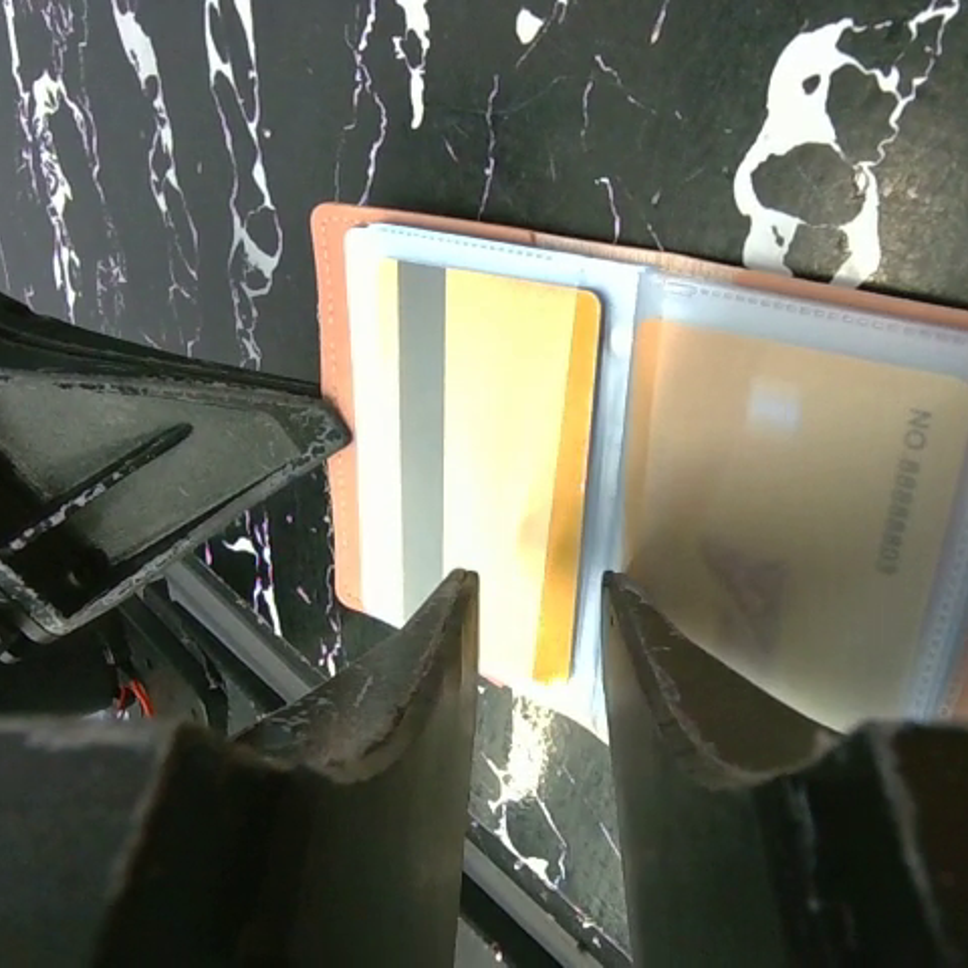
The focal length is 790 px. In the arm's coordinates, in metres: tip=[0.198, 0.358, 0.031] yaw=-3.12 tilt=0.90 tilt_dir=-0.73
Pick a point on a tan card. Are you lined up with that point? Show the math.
Tan card: pixel (807, 515)
Where the gripper would land if it went straight down: (588, 574)
Error right in the picture ~ 0.045 m
Error up in the picture ~ 0.023 m
Picture right, in the arm's axes = (cos(yaw), sin(yaw)) = (cos(-3.12), sin(-3.12)) = (-1.000, -0.022)
Picture up, in the arm's axes = (-sin(yaw), cos(yaw)) = (0.022, -1.000)
Move = error right * picture right + error up * picture up = 0.045 * (-1.000, -0.022) + 0.023 * (0.022, -1.000) = (-0.044, -0.024) m
Goal = tip + move = (0.198, 0.358) + (-0.044, -0.024) = (0.154, 0.334) m
Length of the move = sqrt((-0.044)**2 + (-0.024)**2) = 0.050 m
Lined up (within 0.02 m)? 0.050 >= 0.02, so no
